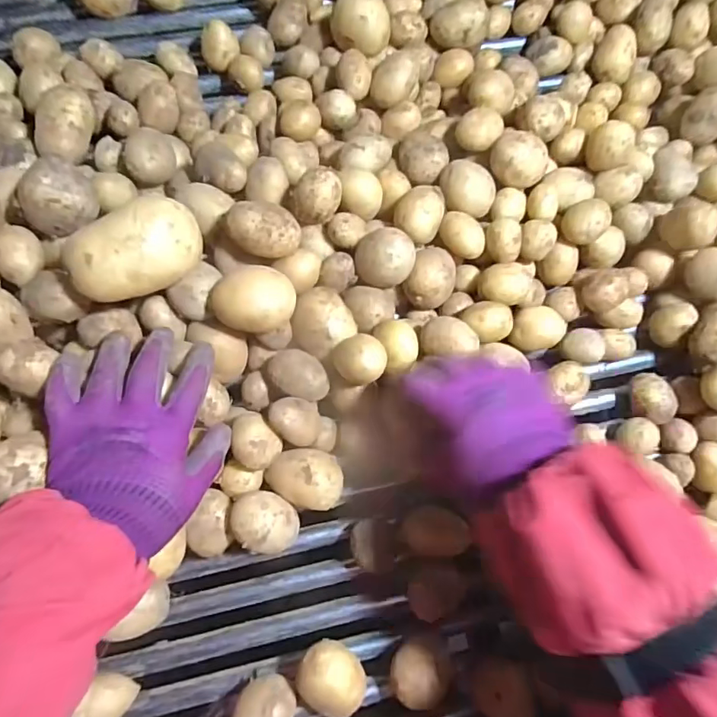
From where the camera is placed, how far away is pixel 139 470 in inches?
13.26

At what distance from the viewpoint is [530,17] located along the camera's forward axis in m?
0.581

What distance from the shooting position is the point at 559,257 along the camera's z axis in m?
0.481

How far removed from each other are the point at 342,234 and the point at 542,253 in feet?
0.608

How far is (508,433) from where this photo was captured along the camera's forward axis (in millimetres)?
320

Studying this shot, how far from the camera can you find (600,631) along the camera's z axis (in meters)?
0.255

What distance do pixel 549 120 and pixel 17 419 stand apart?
0.531 meters

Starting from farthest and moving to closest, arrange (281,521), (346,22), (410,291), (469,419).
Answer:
(346,22) > (410,291) > (281,521) > (469,419)

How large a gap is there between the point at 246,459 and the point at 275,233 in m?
0.179

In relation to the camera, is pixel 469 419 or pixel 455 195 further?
pixel 455 195

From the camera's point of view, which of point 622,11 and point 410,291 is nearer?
point 410,291

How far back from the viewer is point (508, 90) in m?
0.499

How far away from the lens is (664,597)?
0.817 ft

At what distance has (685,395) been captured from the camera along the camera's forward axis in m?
0.476

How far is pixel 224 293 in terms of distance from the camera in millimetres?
396

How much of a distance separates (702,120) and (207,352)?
547 millimetres

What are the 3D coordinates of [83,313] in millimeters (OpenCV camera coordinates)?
(-215, -35, 400)

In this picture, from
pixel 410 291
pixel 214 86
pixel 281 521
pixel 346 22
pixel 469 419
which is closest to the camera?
pixel 469 419

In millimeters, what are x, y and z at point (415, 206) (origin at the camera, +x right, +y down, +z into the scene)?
(50, -133, 448)

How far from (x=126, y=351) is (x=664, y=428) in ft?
1.516

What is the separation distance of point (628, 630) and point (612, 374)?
0.990 feet

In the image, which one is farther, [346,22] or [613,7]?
[613,7]

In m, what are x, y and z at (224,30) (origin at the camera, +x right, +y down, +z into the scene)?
(-0.141, -0.345, 0.538)
